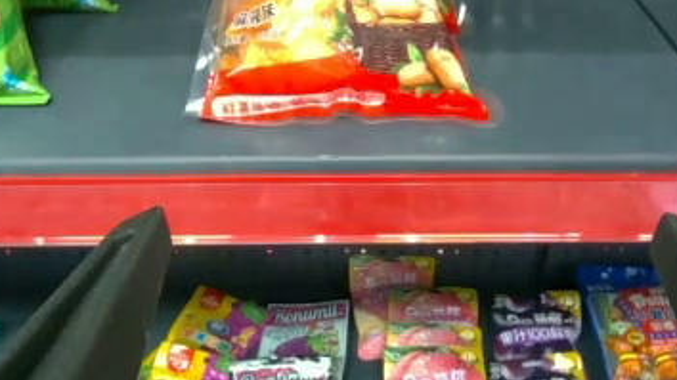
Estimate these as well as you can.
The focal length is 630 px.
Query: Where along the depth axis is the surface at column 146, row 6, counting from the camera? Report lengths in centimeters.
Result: 54.2 cm
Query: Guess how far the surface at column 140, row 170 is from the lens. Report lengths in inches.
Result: 14.1 in
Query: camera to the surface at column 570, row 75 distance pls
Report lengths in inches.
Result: 17.3 in
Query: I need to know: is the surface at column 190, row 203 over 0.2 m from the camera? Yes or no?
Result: yes
